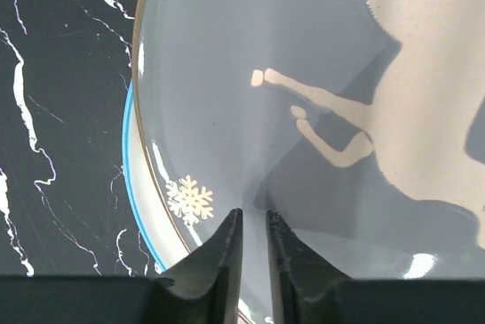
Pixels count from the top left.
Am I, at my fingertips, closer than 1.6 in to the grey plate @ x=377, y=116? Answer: No
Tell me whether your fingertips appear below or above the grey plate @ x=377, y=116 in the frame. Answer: Below
